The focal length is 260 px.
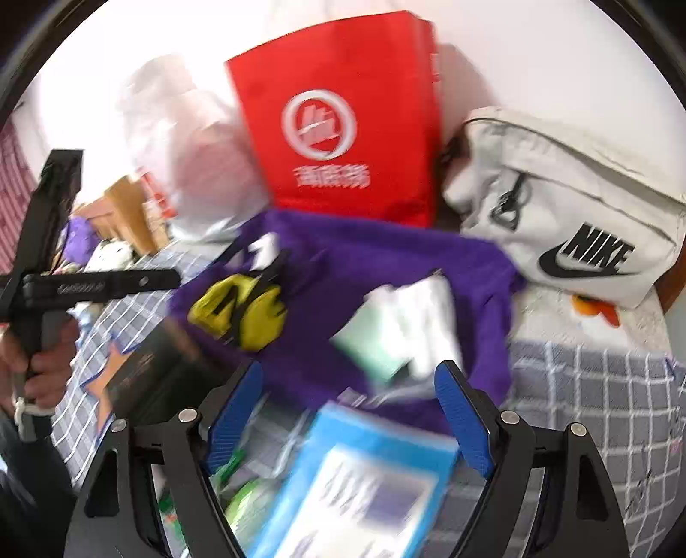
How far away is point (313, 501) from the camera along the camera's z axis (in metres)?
0.114

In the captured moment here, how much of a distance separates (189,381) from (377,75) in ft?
1.071

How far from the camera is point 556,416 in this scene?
0.152 meters

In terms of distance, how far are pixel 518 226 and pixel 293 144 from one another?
0.872 ft

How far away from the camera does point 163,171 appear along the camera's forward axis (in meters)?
0.268

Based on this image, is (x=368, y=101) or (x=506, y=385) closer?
(x=506, y=385)

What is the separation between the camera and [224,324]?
0.843 feet

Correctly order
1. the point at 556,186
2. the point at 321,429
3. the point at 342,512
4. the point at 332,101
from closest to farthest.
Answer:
the point at 342,512, the point at 321,429, the point at 556,186, the point at 332,101

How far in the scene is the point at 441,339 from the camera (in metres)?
0.180

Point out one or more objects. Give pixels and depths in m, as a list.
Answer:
- blue box [365, 481]: 0.118 m
- yellow pouch [240, 309]: 0.255 m

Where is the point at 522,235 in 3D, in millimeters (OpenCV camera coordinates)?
(177, -57, 222)

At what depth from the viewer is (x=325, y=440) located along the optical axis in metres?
0.139

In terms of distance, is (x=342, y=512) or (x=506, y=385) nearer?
(x=342, y=512)

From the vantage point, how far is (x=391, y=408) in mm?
191

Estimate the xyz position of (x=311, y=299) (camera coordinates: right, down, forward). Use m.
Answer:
(-0.040, 0.008, 0.283)

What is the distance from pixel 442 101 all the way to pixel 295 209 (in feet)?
0.837

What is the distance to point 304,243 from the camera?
12.23 inches

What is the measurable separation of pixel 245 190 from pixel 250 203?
0.073ft
